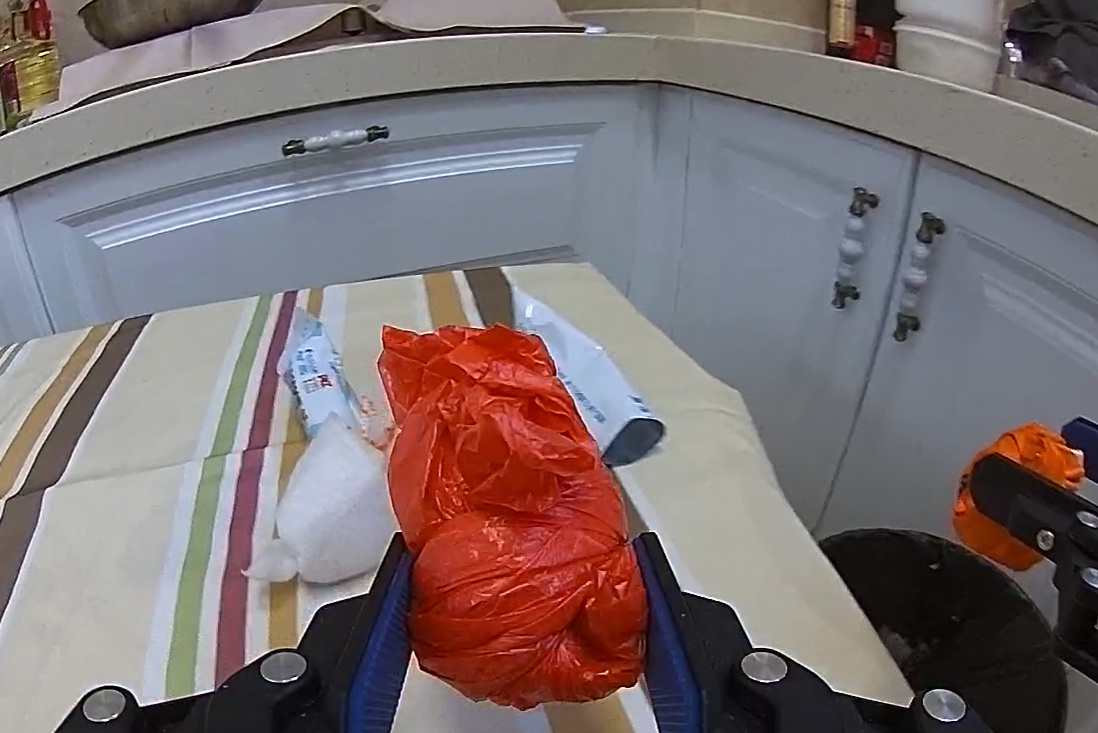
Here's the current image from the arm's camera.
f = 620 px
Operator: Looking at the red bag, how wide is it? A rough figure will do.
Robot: ~4 centimetres
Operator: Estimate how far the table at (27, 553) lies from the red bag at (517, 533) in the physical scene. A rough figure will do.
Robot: ~26 centimetres
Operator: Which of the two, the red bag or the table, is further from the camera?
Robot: The table
